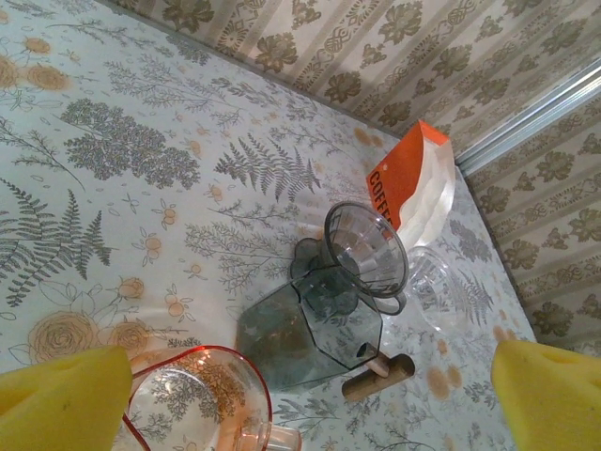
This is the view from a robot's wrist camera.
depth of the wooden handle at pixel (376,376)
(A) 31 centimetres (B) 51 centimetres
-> A
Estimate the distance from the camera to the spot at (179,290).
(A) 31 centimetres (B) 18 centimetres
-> A
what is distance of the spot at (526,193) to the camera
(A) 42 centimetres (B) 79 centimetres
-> B
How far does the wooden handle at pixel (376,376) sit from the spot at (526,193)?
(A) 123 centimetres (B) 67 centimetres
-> B
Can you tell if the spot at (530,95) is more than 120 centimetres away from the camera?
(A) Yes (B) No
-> B
